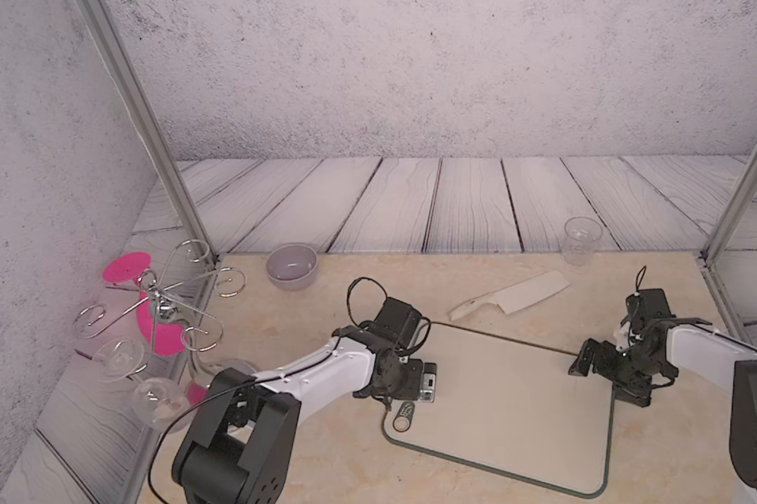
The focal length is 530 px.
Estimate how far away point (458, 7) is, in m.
0.870
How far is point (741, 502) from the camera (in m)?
0.574
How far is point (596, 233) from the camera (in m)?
1.181
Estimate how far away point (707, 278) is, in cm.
121.5
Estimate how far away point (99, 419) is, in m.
0.871
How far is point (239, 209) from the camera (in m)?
1.175
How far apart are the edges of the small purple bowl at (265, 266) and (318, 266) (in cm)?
11.4
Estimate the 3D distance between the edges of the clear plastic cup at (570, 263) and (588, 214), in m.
0.114
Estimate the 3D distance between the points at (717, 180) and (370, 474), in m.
0.923
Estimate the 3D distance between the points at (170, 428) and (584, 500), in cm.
65.3
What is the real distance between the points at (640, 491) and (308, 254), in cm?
78.6
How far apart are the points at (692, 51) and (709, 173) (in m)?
0.282
